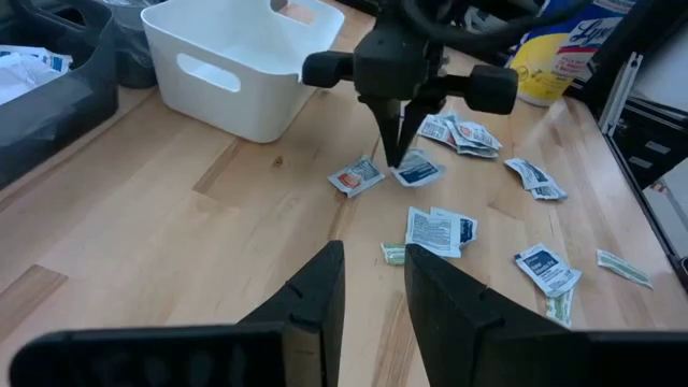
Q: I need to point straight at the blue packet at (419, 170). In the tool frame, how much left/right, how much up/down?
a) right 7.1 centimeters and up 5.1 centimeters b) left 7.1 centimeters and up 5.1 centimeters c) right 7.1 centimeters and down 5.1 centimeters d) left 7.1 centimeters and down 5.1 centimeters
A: c) right 7.1 centimeters and down 5.1 centimeters
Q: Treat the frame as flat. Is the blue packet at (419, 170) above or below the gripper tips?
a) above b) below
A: a) above
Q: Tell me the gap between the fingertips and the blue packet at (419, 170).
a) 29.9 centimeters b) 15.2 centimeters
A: a) 29.9 centimeters
